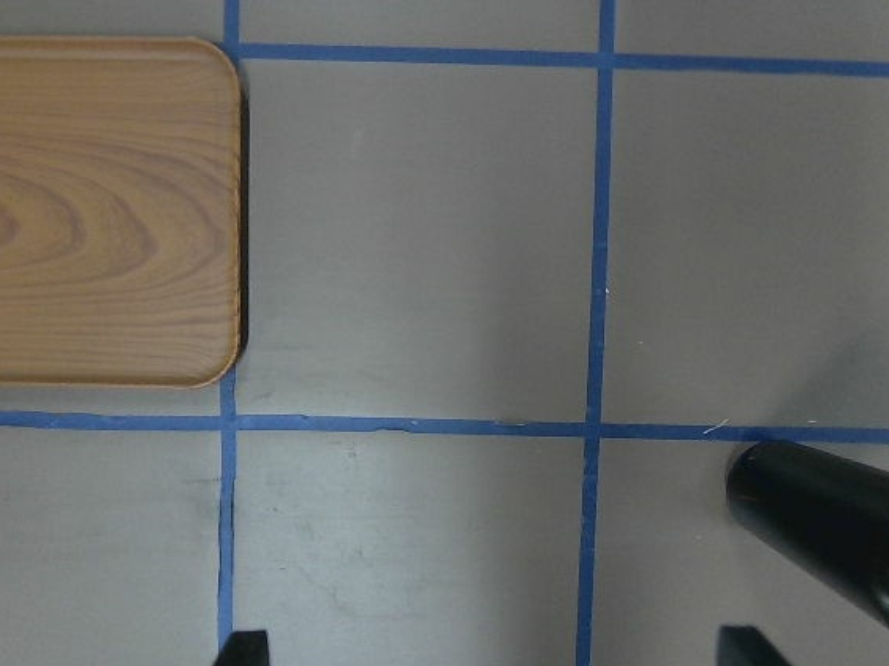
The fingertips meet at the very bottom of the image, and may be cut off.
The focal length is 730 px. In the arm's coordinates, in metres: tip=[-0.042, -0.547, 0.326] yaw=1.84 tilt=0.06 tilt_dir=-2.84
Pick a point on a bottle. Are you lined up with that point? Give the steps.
Bottle: pixel (831, 530)
Going straight down, the gripper lands at: (451, 444)
Error right in the image ≈ 0.183 m
Error up in the image ≈ -0.028 m
Image right, in the arm's axes = (cos(yaw), sin(yaw)) = (cos(1.84), sin(1.84)) = (-0.266, 0.964)
Image up, in the arm's axes = (-sin(yaw), cos(yaw)) = (-0.964, -0.266)
Move = error right · image right + error up · image up = 0.183 · (-0.266, 0.964) + (-0.028) · (-0.964, -0.266) = (-0.022, 0.184) m
Goal = tip + move = (-0.042, -0.547) + (-0.022, 0.184) = (-0.064, -0.363) m
Distance to move = √((-0.022)² + 0.184²) = 0.185 m
Lined up (within 0.02 m)? 0.185 ≥ 0.02, so no
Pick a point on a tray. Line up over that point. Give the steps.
Tray: pixel (62, 204)
Going straight down, the gripper lands at: (451, 444)
Error right in the image ≈ -0.251 m
Error up in the image ≈ 0.159 m
Image right, in the arm's axes = (cos(yaw), sin(yaw)) = (cos(1.84), sin(1.84)) = (-0.266, 0.964)
Image up, in the arm's axes = (-sin(yaw), cos(yaw)) = (-0.964, -0.266)
Move = error right · image right + error up · image up = -0.251 · (-0.266, 0.964) + 0.159 · (-0.964, -0.266) = (-0.087, -0.284) m
Goal = tip + move = (-0.042, -0.547) + (-0.087, -0.284) = (-0.129, -0.831) m
Distance to move = √((-0.087)² + (-0.284)²) = 0.297 m
Lined up already (within 0.02 m)? 0.297 ≥ 0.02, so no
